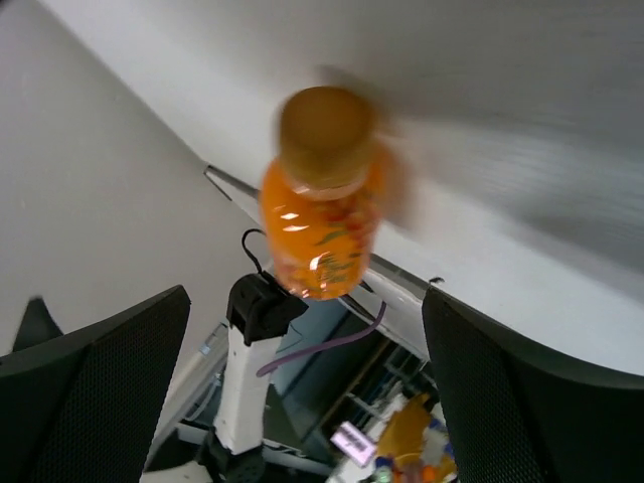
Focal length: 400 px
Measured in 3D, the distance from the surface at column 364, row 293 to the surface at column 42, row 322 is 0.435 metres.
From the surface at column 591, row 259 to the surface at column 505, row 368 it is 0.084 metres.
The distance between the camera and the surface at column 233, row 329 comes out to 0.542 metres.
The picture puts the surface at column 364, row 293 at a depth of 0.639 metres.
